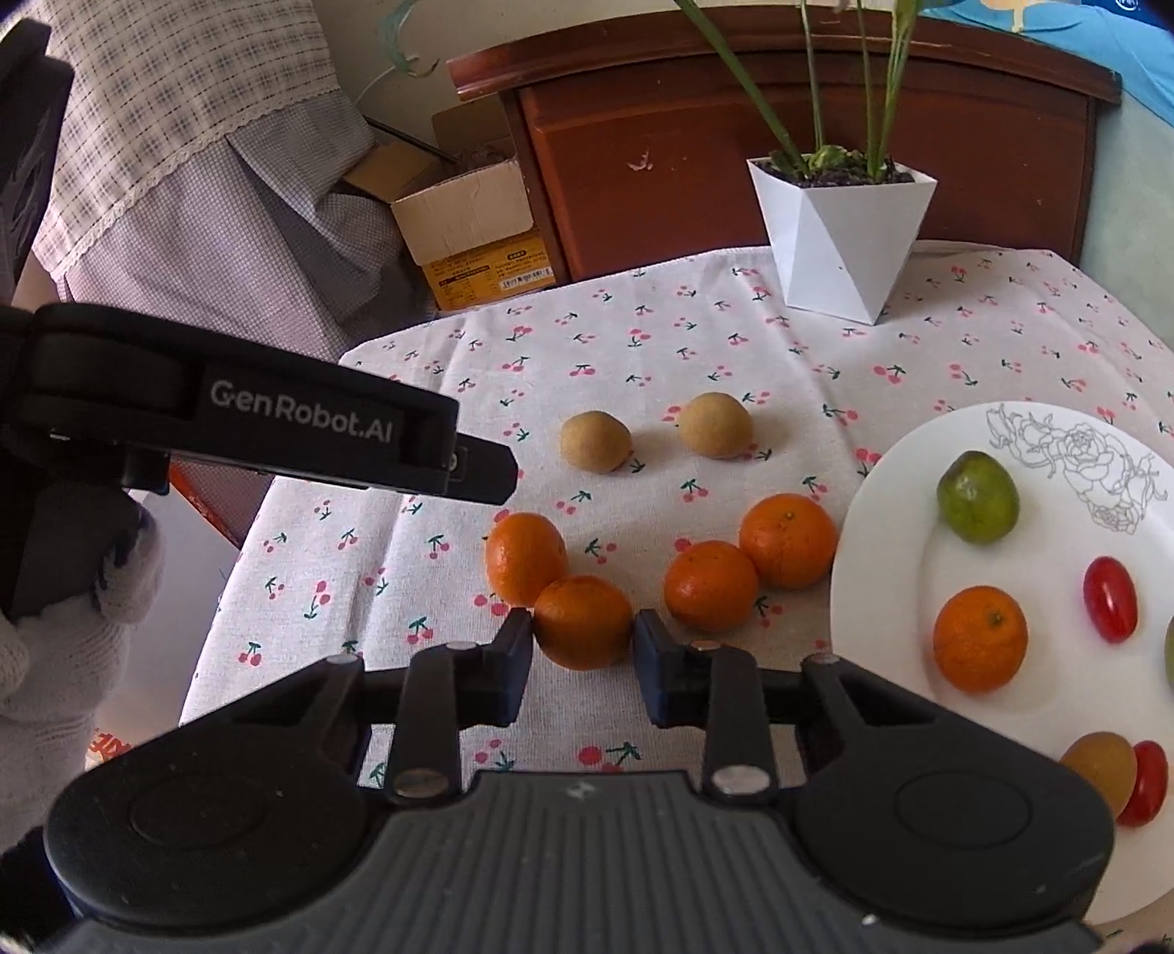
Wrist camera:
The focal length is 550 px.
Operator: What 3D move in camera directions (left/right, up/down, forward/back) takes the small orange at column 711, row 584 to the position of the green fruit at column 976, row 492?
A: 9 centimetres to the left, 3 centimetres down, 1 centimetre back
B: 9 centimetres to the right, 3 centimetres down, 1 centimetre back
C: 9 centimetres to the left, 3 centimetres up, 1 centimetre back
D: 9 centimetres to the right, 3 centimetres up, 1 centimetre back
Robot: D: 9 centimetres to the right, 3 centimetres up, 1 centimetre back
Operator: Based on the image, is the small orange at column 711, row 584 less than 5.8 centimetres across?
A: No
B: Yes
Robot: B: Yes
